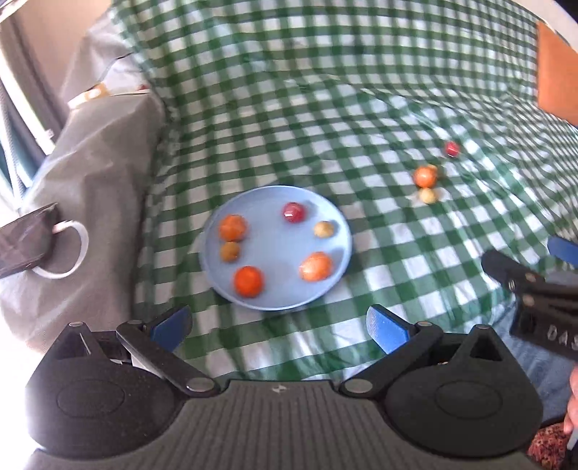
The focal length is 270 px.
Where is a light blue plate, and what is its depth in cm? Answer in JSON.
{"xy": [276, 304], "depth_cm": 31.7}
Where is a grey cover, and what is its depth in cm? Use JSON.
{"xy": [101, 174], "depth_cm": 30.0}
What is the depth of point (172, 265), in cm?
36.1
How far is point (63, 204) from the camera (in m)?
0.246
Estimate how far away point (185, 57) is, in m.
0.498
